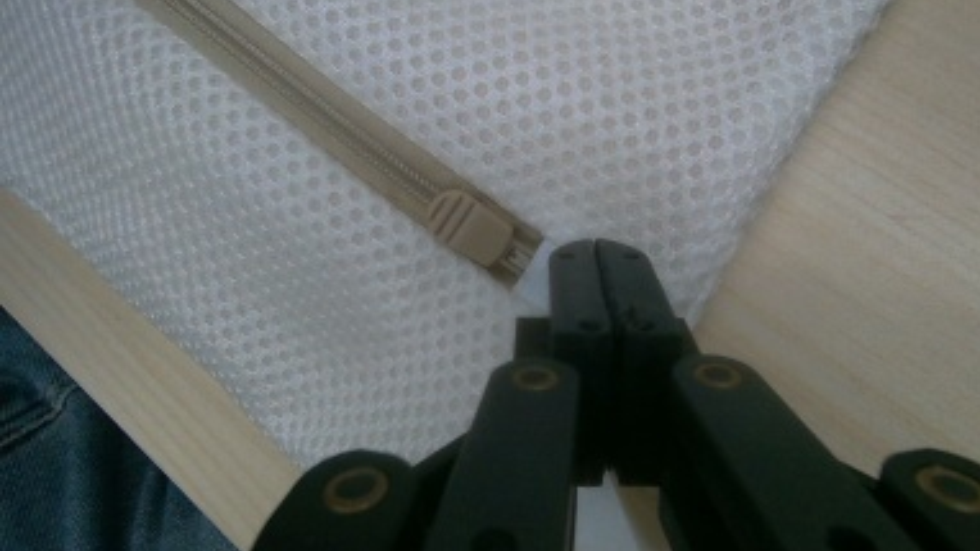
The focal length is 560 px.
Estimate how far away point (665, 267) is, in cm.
9.5
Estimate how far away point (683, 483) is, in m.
0.066
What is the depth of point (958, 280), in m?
0.102
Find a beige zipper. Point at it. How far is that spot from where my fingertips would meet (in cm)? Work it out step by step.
Where the fingertips would meet: at (587, 280), depth: about 11.2 cm
Beige zipper: at (473, 226), depth: about 10.0 cm
Forward = object depth - fingertip depth = 10.0 - 11.2 = -1.2 cm
Right of the fingertips: about -2.1 cm
Down from the fingertips: about -1.0 cm
Total distance = sqrt(forward^2 + right^2 + down^2) = sqrt((-1.2)^2 + (-2.1)^2 + (-1.0)^2) = 2.6 cm
